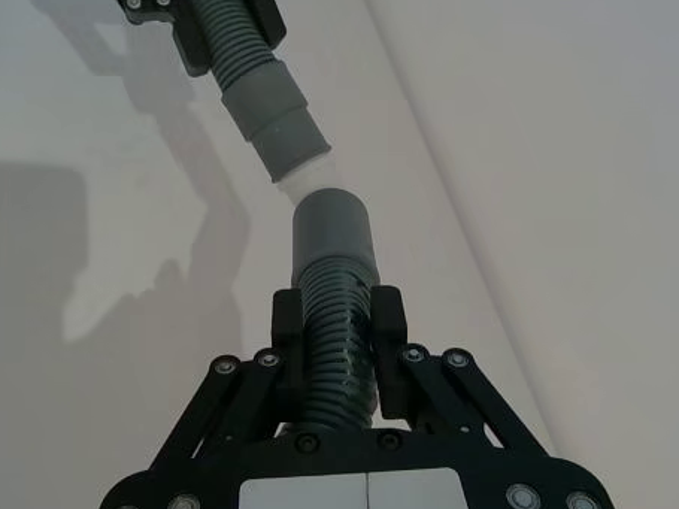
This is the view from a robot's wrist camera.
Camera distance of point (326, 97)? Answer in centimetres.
44.1
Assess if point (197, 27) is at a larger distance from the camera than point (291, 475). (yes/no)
Yes
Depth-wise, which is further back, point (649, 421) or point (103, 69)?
point (649, 421)
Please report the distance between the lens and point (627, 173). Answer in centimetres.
45.5
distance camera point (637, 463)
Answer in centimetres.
49.4
